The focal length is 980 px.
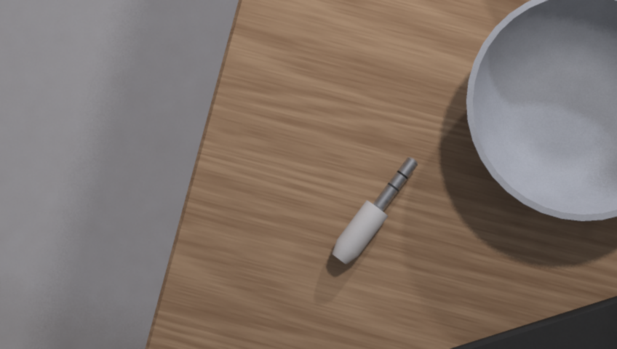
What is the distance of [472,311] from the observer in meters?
0.485

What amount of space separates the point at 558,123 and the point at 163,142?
0.853m

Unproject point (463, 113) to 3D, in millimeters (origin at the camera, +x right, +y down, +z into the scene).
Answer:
(78, -31, 491)

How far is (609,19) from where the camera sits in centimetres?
47.4

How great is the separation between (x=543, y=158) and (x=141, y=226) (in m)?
0.859

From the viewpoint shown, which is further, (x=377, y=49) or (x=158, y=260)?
(x=158, y=260)

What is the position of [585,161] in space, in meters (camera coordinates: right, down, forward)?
(0.137, -0.007, 0.485)

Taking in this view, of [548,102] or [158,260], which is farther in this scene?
[158,260]

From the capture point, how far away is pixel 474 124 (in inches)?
18.06

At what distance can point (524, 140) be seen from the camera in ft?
1.594

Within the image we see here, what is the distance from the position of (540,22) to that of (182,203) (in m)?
0.853

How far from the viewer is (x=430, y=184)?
489 mm

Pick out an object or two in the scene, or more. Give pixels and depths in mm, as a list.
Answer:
- plug [370, 217]: 475 mm

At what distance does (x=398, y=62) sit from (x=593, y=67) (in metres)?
0.097

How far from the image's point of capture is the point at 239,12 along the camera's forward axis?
49.4 cm

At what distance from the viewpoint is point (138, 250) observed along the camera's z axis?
4.173 ft

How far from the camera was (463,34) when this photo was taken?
1.618 ft
